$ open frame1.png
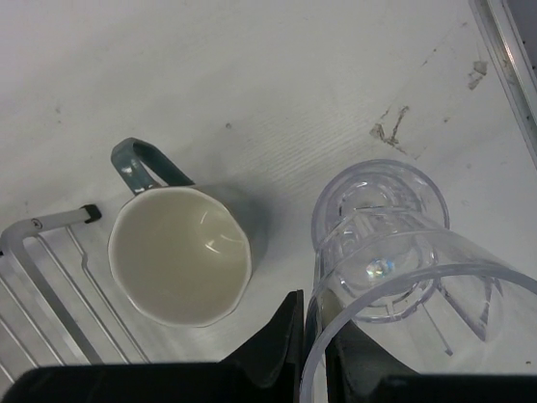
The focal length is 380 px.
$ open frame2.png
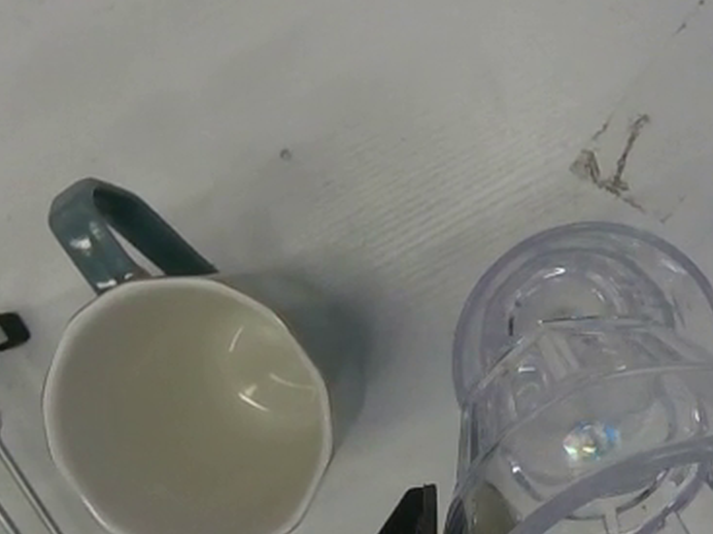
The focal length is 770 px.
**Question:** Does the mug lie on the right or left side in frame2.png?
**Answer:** left

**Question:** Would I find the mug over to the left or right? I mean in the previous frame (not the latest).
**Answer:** left

